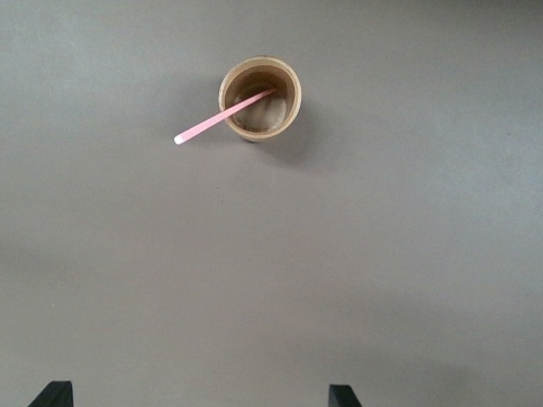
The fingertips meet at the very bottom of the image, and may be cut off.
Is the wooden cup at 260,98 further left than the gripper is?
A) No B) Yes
A)
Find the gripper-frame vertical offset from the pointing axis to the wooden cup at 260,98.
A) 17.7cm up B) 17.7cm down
A)
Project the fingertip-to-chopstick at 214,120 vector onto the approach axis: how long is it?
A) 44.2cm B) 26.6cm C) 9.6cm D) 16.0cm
B)
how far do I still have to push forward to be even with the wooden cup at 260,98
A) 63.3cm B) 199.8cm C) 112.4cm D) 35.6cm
D)
